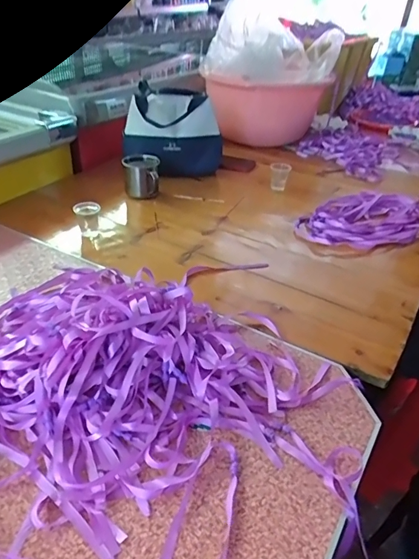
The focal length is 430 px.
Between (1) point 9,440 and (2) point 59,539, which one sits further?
(1) point 9,440

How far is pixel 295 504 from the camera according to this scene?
41.4 centimetres

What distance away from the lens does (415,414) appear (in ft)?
3.39

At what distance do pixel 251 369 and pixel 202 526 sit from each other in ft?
0.65

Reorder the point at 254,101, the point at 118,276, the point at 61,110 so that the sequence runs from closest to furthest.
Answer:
1. the point at 118,276
2. the point at 61,110
3. the point at 254,101

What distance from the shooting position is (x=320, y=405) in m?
0.52

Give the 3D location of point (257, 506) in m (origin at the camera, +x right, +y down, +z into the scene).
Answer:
(0.048, 0.223, 0.409)

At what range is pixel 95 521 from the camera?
1.250ft

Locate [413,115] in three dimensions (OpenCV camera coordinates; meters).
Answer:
(0.832, -0.667, 1.860)

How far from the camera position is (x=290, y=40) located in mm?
1483

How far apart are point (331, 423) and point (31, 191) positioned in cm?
81.7

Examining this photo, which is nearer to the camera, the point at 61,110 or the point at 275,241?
the point at 275,241

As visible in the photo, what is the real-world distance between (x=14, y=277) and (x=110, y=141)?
836 millimetres

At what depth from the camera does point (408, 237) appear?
2.945ft

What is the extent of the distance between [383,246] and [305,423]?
49.0 centimetres

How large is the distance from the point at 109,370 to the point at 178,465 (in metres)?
0.13

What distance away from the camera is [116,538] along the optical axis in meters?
0.37

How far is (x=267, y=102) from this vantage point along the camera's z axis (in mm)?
1305

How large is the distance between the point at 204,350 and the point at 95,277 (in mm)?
255

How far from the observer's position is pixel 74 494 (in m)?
0.40

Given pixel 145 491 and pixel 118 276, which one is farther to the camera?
pixel 118 276

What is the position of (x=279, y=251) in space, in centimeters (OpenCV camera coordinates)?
(13.5, -5.3, 84.6)

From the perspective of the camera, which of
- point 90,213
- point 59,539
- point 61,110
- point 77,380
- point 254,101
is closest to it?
point 59,539
